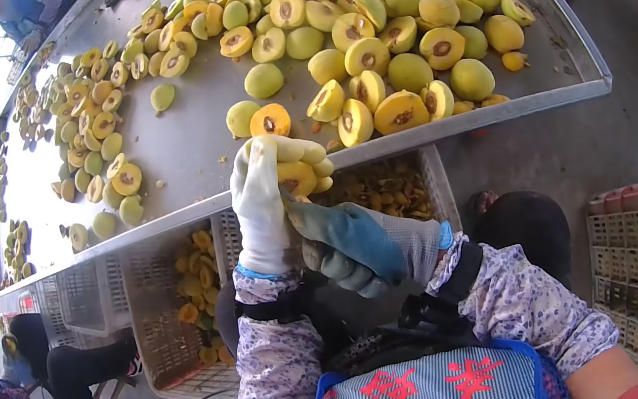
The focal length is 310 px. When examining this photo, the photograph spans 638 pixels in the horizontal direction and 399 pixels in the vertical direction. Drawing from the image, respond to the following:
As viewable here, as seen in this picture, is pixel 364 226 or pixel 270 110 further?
pixel 270 110

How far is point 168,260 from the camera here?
2.509ft

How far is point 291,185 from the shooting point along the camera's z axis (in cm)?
30.6

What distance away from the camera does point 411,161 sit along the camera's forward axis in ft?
2.246

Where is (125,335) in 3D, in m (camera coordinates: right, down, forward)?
(-0.729, 0.506, 0.890)

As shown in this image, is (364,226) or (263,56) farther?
(263,56)

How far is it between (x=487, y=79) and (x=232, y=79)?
38.8 centimetres

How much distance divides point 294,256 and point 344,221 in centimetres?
8.7

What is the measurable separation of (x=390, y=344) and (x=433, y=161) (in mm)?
300

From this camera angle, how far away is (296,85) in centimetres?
42.7

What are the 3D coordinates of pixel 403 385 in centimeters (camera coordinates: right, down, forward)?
(7.7, 16.9, 23.2)

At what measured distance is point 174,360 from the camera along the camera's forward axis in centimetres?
71.5

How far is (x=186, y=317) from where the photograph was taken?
78.2 centimetres

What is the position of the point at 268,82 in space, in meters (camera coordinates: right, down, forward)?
(-0.074, -0.173, 0.421)

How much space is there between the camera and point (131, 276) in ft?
2.148

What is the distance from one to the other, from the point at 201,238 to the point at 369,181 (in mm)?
471

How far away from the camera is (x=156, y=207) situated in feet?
1.563

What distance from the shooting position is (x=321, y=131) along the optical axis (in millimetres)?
415

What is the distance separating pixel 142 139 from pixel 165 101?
88 mm

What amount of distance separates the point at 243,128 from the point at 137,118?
287 mm
